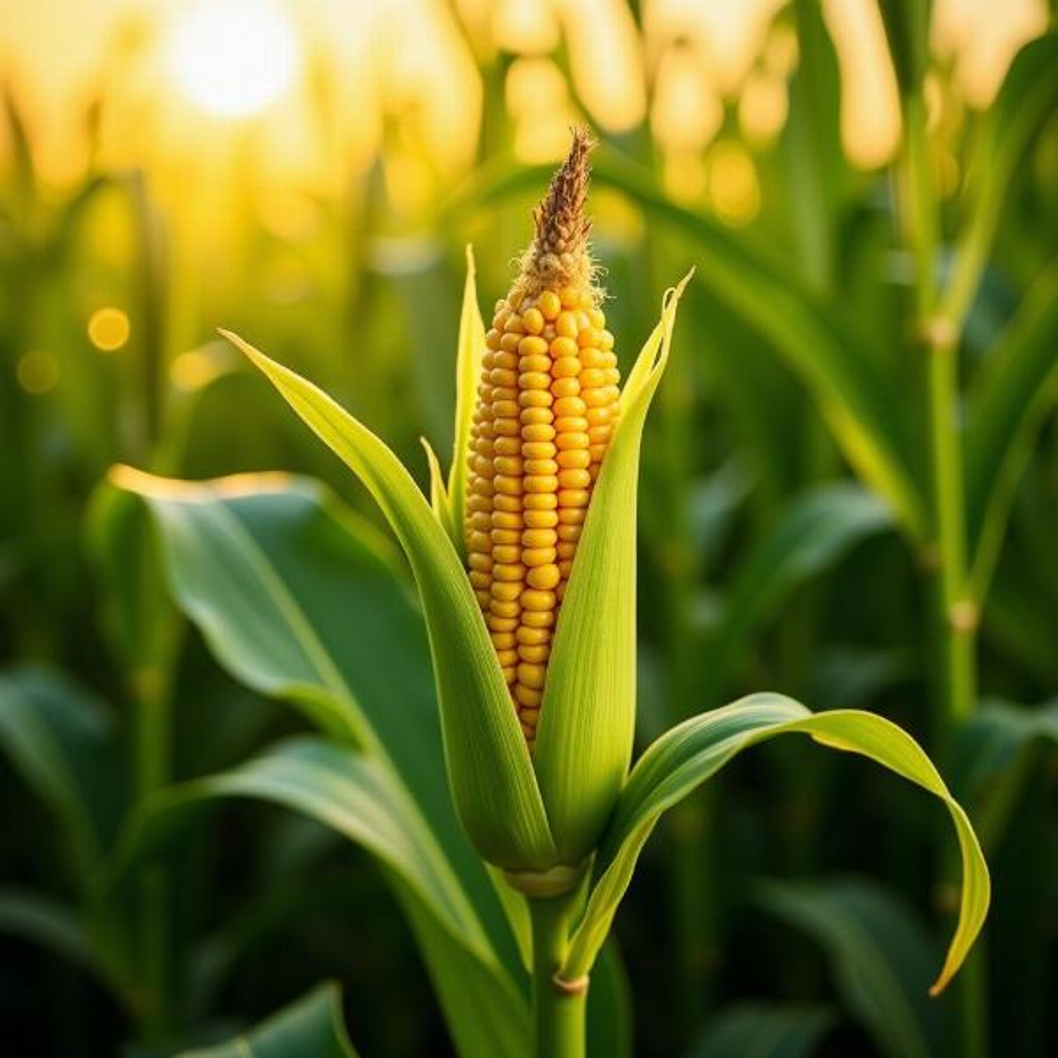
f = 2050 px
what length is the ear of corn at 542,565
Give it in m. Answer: 0.230
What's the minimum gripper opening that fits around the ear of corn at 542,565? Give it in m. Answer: 0.067
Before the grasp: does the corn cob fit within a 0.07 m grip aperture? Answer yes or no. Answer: yes
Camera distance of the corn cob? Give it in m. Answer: 0.601
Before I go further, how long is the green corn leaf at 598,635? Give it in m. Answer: 0.176
